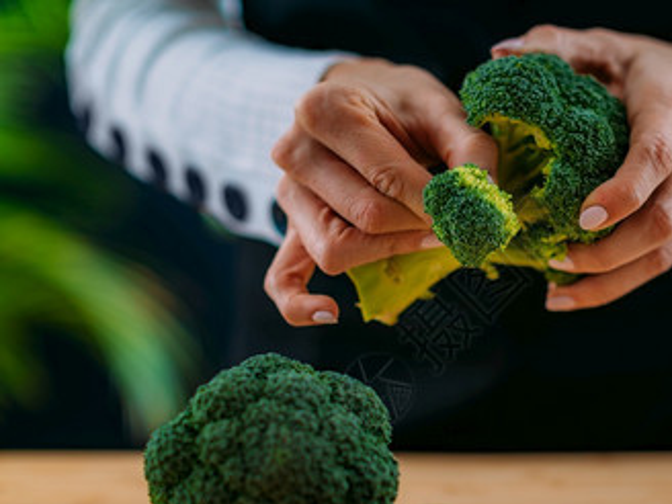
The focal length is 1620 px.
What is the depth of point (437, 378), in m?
0.878
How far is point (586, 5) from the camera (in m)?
0.875
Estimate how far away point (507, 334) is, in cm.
88.4
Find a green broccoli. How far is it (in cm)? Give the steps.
Position in the image: (531, 173)
Opposite edges: (388, 322), (597, 82)
Size in the image = sqrt((597 - 388)^2 + (322 - 82)^2) = 318 px
Actual size ≈ 12.5 cm
Distance = focal length * actual size / size in the image = 1620 * 12.5 / 318 = 63.7 cm
